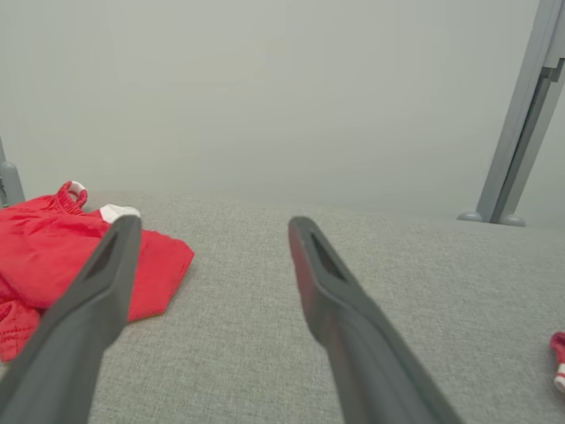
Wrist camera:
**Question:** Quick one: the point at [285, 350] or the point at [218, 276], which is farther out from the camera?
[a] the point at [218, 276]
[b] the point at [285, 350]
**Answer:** [a] the point at [218, 276]

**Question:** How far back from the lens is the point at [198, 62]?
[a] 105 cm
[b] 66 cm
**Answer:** [b] 66 cm

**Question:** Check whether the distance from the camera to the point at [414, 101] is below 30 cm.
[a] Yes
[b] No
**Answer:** [b] No

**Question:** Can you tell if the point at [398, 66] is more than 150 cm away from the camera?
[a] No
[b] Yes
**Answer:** [a] No

